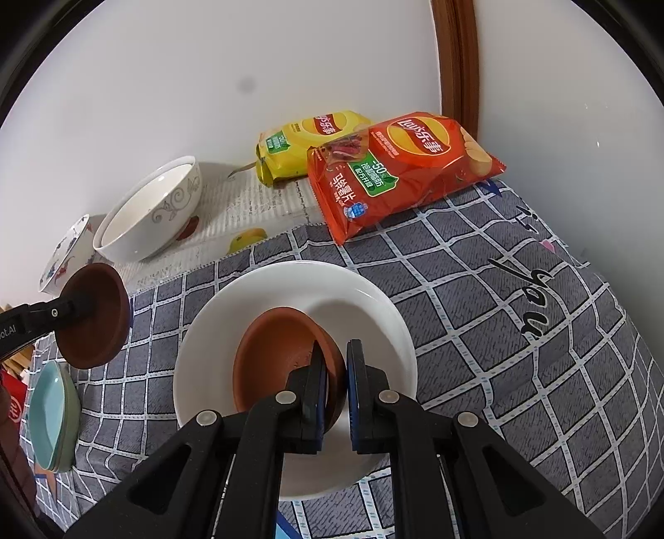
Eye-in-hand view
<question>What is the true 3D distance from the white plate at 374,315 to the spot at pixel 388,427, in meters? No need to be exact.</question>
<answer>0.06 m</answer>
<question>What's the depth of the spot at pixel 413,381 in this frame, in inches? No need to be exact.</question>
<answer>4 in</answer>
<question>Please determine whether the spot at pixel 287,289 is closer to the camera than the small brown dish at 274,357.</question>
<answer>no</answer>
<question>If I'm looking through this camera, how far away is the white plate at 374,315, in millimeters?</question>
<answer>124 mm</answer>
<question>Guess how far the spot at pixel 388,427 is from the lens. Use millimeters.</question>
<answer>69 mm</answer>
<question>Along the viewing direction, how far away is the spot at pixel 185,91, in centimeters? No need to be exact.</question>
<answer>26 cm</answer>
